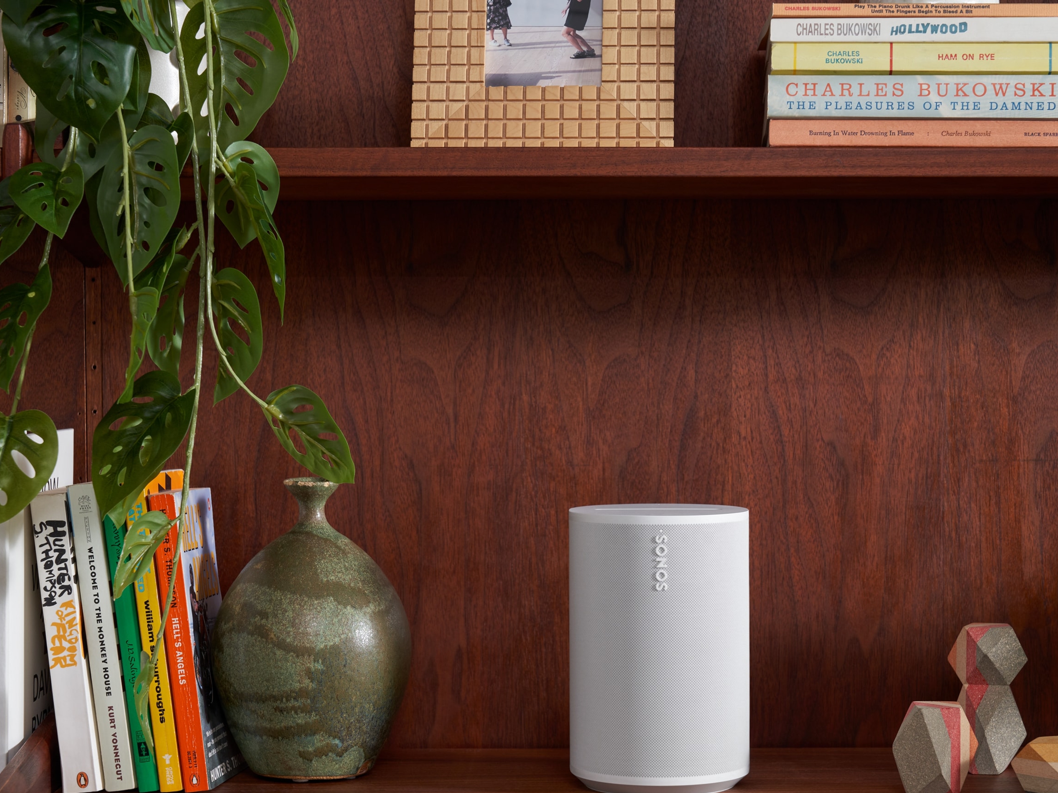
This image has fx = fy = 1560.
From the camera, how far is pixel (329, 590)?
1039 mm
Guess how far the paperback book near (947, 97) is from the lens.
1027 mm
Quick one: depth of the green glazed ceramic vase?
1024 mm
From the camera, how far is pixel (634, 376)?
1163 mm
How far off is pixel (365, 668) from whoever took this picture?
1038 mm
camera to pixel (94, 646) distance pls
1029 mm
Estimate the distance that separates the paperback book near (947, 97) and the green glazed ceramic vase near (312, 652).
554 mm
